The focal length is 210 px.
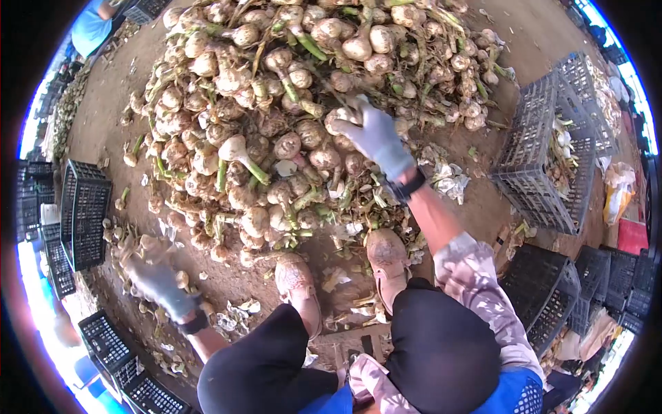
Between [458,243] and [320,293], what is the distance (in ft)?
1.23

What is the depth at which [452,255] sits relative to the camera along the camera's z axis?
0.28m

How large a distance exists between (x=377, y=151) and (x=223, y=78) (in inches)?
10.23

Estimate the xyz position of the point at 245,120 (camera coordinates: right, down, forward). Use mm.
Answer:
(-176, -165, 341)

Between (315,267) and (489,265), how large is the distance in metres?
0.40

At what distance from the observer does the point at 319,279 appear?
0.52 meters

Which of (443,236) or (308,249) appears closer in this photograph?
(443,236)

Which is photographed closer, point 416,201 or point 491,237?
point 416,201

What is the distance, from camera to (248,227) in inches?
16.04

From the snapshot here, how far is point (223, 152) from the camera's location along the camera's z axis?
0.31 metres

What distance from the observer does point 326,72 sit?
0.38 m

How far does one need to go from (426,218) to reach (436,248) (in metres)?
0.05

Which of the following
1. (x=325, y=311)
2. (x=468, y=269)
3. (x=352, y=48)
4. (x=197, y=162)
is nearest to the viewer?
(x=468, y=269)

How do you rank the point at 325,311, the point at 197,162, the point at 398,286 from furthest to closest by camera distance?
the point at 325,311 > the point at 398,286 > the point at 197,162

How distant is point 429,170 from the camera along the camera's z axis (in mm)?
527

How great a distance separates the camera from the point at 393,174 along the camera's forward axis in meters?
0.30

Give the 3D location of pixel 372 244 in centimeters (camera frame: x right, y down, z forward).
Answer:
(7.4, 8.2, 49.1)

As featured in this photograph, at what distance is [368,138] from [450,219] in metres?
0.17

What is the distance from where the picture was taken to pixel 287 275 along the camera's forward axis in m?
0.48

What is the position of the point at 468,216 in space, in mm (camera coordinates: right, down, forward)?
(366, 22, 529)

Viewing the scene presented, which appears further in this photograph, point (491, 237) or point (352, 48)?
point (491, 237)

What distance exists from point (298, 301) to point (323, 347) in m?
0.24

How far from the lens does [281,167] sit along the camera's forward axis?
398 mm
